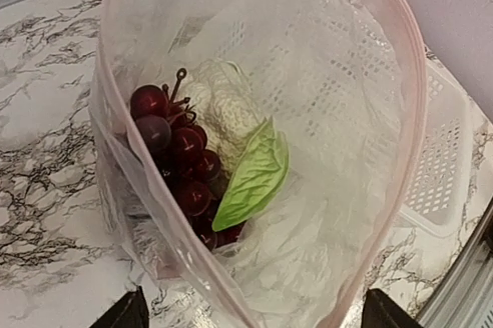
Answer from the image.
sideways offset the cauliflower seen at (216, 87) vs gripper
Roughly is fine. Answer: Left 2 cm.
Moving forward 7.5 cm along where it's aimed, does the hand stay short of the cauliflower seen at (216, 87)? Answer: Yes.
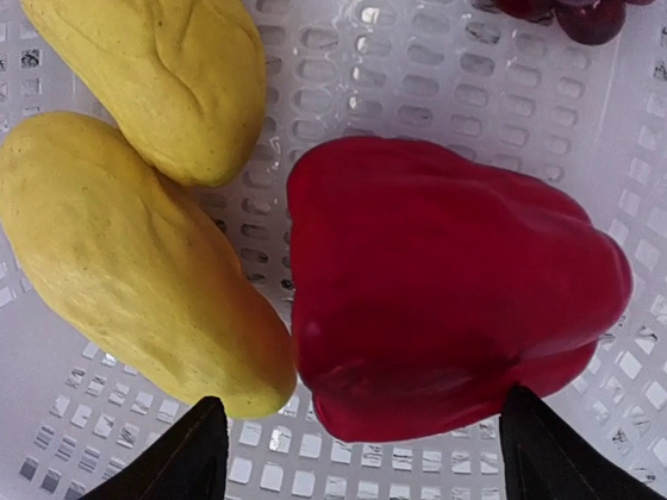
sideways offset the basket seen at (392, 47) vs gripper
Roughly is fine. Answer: Right 1 cm.
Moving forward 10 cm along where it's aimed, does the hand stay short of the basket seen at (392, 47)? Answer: No.
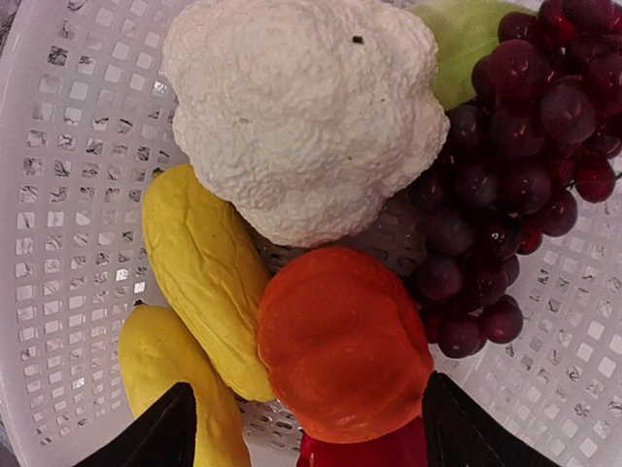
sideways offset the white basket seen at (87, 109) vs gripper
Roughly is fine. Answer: Left 9 cm.
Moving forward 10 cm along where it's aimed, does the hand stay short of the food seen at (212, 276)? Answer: No.
